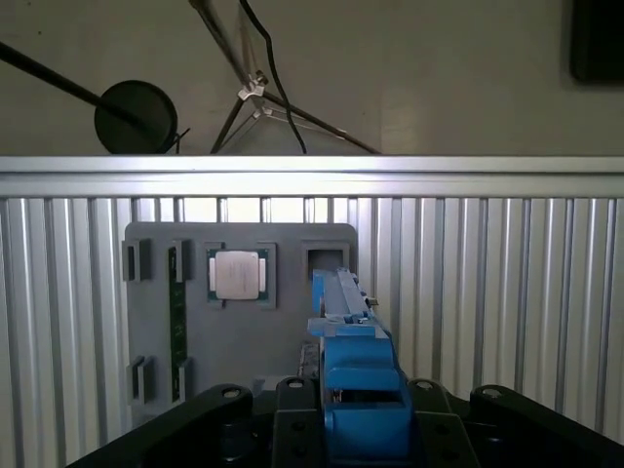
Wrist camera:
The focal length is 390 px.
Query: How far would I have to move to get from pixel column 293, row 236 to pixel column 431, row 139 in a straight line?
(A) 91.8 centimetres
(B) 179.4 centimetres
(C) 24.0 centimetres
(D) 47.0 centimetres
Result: (A)
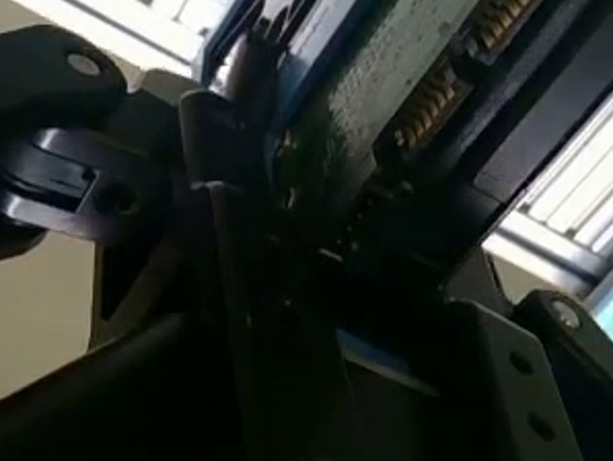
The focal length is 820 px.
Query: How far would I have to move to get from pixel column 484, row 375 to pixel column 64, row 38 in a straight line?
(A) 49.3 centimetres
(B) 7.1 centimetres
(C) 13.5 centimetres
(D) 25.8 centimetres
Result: (B)
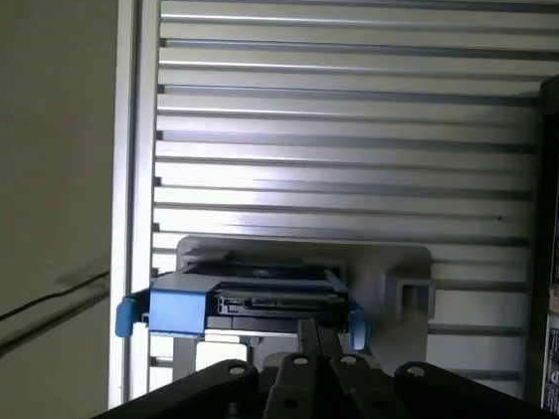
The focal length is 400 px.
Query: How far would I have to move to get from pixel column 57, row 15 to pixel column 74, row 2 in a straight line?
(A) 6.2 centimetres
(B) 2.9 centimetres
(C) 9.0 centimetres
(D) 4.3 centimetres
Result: (A)
